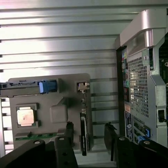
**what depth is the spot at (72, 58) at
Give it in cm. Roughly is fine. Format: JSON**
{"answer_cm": 38}

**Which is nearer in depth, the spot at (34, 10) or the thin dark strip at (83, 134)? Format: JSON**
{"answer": "thin dark strip at (83, 134)"}

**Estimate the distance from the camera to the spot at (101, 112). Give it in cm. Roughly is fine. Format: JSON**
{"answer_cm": 38}

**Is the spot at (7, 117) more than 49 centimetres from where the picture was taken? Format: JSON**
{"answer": false}

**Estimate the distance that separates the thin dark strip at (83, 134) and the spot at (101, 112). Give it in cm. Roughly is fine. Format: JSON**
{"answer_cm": 10}

